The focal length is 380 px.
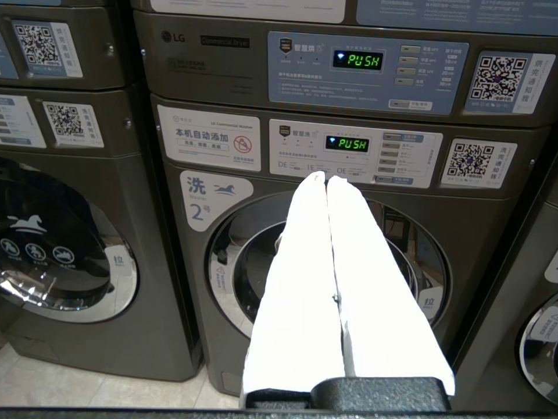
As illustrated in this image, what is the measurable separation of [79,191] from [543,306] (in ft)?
3.226

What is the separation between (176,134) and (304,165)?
237mm

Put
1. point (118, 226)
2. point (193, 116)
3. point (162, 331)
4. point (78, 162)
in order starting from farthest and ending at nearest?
1. point (162, 331)
2. point (118, 226)
3. point (78, 162)
4. point (193, 116)

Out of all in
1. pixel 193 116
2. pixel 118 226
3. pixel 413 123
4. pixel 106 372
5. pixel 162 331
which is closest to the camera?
pixel 413 123

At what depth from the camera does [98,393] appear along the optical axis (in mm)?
1238

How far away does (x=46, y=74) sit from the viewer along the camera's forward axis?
0.671 metres

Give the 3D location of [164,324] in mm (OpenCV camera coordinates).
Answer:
(-320, 320, 1073)

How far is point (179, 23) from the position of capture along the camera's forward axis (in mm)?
571

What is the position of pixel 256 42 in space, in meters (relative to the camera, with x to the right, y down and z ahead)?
(-0.033, -0.244, 0.562)

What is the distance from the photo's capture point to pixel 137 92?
717 millimetres

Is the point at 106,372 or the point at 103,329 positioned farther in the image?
the point at 106,372

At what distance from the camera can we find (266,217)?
0.767 meters

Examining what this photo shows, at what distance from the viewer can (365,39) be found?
528 mm

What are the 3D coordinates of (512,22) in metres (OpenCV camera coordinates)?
(0.306, -0.245, 0.491)

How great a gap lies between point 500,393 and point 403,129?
0.756 metres

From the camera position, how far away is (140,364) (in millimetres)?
1205

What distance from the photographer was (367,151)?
24.73 inches

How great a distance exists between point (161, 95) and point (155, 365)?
2.922ft

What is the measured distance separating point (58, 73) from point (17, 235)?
19.56 inches

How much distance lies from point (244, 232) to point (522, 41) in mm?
567

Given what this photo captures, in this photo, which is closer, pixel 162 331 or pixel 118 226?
pixel 118 226

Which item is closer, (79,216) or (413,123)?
(413,123)

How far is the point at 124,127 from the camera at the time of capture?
73.3cm
